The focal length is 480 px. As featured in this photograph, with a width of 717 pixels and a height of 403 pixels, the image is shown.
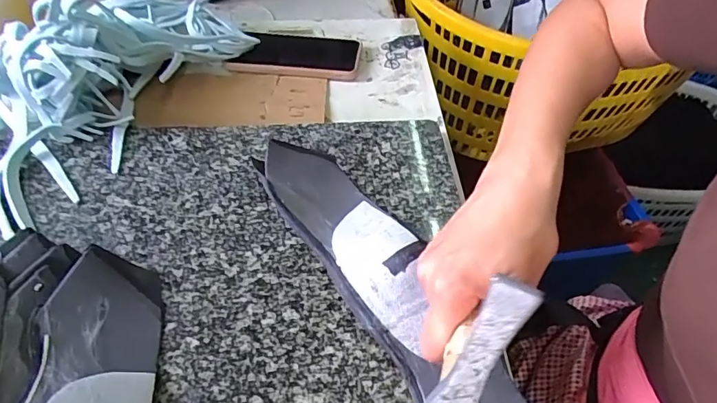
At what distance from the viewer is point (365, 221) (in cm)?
39.6

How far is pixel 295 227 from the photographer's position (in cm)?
39.7

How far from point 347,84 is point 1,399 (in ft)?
1.420

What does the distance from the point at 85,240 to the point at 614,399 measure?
0.432m

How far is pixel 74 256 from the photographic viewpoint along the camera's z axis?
0.348m

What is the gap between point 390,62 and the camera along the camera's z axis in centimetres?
60.9

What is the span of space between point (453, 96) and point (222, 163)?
47.7cm

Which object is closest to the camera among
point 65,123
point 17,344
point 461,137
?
point 17,344

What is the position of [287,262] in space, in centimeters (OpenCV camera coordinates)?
(-5.7, 4.9, 38.5)

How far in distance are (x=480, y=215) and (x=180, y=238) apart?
24.4 centimetres

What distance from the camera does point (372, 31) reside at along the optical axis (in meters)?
0.650

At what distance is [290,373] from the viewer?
0.327 meters

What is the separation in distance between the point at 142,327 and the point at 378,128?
283 millimetres

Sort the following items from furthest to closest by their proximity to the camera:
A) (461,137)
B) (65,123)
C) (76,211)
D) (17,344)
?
(461,137), (65,123), (76,211), (17,344)

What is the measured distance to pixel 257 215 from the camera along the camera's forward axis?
415mm

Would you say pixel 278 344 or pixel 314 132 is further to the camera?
pixel 314 132

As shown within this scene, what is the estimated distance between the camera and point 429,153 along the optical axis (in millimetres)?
470

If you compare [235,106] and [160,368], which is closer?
[160,368]

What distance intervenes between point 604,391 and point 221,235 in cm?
32.7

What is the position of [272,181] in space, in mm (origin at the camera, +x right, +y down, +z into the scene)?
(-73, -17, 408)

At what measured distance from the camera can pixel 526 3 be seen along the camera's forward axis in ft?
2.853

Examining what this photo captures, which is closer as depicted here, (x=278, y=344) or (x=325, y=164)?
(x=278, y=344)

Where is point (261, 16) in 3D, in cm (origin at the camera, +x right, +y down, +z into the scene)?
(-14.7, -27.8, 72.6)
